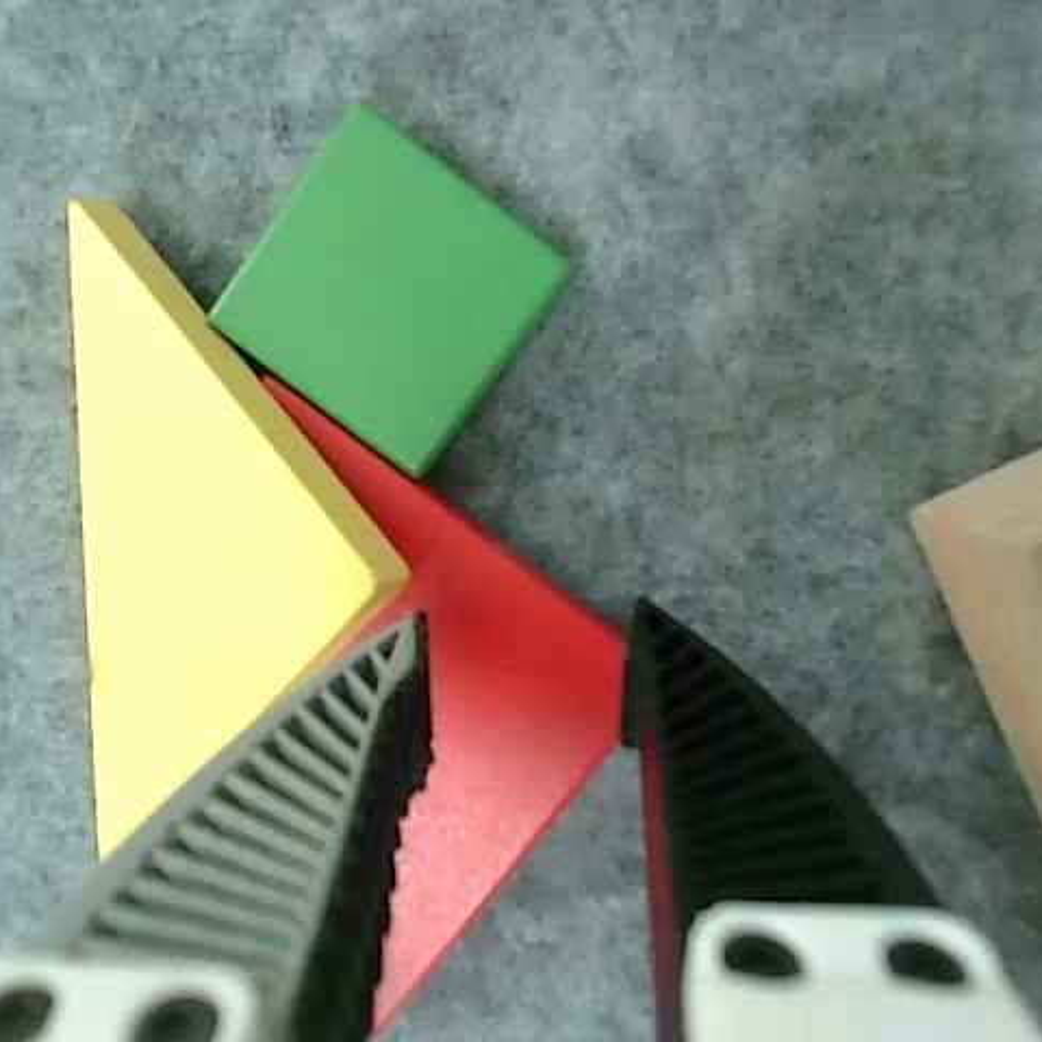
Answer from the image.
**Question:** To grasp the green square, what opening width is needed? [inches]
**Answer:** 1.4 inches

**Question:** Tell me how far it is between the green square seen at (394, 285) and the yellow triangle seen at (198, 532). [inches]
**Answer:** 1.6 inches

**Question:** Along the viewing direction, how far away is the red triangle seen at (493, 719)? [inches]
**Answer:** 5.2 inches

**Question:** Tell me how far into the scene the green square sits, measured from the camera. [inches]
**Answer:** 5.0 inches

